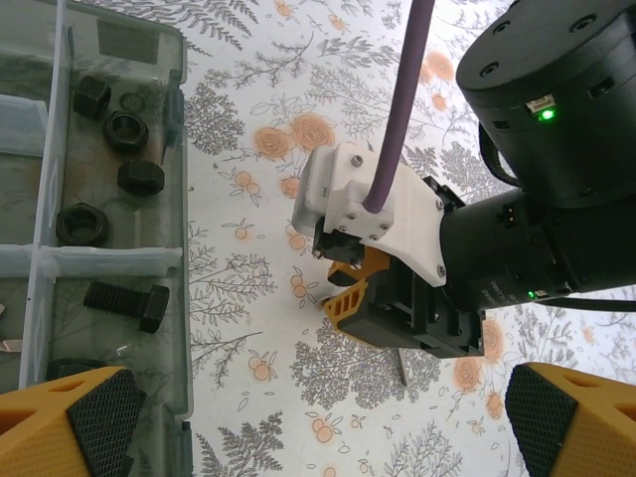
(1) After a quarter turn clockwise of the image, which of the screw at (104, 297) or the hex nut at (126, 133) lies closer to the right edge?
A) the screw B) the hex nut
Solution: B)
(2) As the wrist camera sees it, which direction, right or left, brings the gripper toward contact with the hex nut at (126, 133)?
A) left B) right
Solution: A)
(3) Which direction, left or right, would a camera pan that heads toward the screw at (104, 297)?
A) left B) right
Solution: A)
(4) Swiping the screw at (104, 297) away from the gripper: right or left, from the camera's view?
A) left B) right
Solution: A)
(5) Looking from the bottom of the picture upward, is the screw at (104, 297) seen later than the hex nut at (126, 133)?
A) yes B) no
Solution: B)
